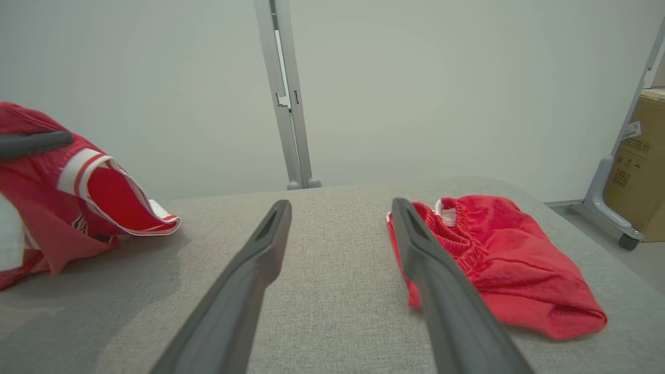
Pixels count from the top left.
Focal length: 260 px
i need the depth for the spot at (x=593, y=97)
Relative to the camera, the spot at (x=593, y=97) sits at a depth of 25.6 inches.

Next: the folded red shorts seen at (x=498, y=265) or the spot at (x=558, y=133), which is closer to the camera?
Between the folded red shorts seen at (x=498, y=265) and the spot at (x=558, y=133), the one closer to the camera is the folded red shorts seen at (x=498, y=265).

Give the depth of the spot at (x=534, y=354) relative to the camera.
The spot at (x=534, y=354) appears at a camera distance of 7.4 inches.

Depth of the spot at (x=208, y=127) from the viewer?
The spot at (x=208, y=127) is at a depth of 25.1 inches.

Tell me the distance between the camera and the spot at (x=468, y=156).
Seen from the camera, the spot at (x=468, y=156) lies at a depth of 28.2 inches.

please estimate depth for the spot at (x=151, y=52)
The distance between the lens and the spot at (x=151, y=52) is 21.8 inches.

